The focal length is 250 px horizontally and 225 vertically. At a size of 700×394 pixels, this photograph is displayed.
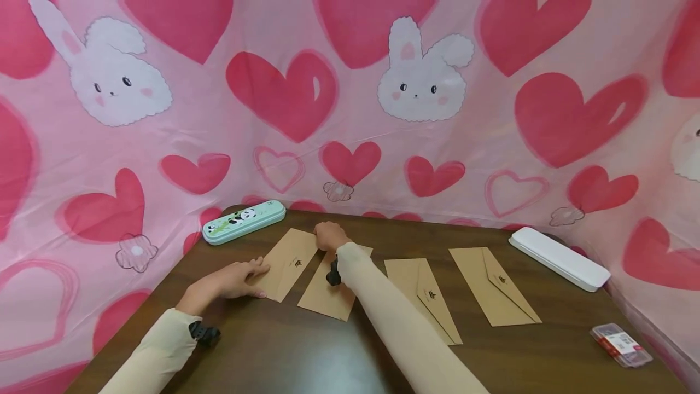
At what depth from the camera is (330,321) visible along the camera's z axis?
1.645 feet

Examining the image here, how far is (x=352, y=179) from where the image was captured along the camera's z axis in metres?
0.69

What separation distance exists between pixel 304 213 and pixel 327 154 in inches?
9.73

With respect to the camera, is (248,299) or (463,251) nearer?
(248,299)

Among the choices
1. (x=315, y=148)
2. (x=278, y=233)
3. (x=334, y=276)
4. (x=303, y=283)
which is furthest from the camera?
(x=278, y=233)

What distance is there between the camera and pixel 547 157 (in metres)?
0.59

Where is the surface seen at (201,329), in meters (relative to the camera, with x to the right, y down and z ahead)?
(-0.243, 0.241, 0.413)

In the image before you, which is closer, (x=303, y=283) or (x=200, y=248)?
(x=303, y=283)

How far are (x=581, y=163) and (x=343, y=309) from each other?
65.8 centimetres

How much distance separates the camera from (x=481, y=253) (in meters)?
0.66

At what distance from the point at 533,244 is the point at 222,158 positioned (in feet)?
2.74

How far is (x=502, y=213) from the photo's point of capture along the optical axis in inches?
27.65

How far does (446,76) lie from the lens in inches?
19.66

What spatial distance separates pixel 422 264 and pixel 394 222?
17.4 cm

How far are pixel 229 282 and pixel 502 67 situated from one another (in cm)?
68.1

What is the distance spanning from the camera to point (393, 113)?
0.57 m

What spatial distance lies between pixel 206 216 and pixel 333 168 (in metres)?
0.41

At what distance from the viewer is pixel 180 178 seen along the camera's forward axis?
0.62 metres

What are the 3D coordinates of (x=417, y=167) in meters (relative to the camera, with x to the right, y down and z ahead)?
(0.168, -0.078, 0.641)

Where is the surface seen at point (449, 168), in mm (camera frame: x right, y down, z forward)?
(248, -75, 637)

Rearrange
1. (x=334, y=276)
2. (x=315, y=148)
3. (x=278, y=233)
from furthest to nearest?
(x=278, y=233)
(x=315, y=148)
(x=334, y=276)

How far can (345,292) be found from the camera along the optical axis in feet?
1.79

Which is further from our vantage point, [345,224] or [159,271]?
[345,224]
